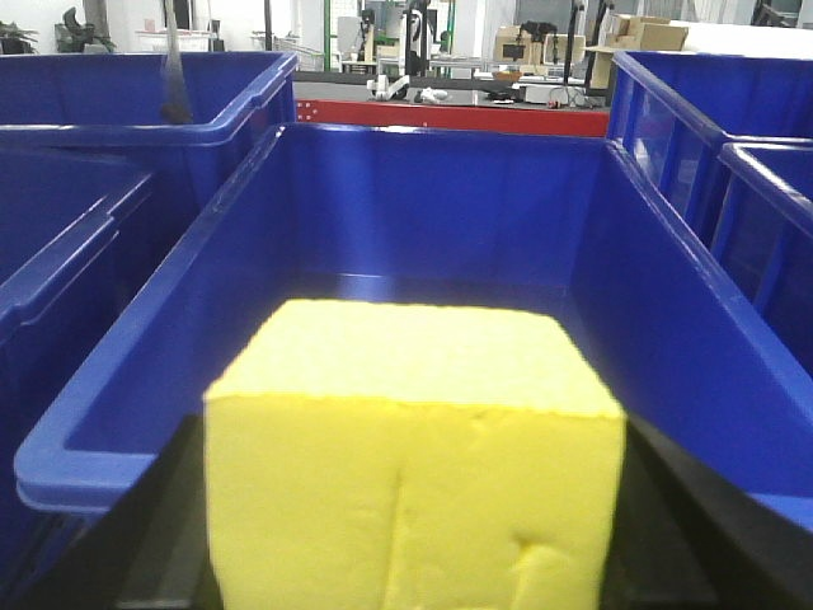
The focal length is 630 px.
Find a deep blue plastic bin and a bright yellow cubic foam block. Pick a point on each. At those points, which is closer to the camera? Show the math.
Deep blue plastic bin: at (421, 217), depth ≈ 67.4 cm
Bright yellow cubic foam block: at (413, 463), depth ≈ 7.5 cm
Depths: 7.5 < 67.4
Closer: bright yellow cubic foam block
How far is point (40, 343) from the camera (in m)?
0.38
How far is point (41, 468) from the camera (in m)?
0.26
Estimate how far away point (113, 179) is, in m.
0.52
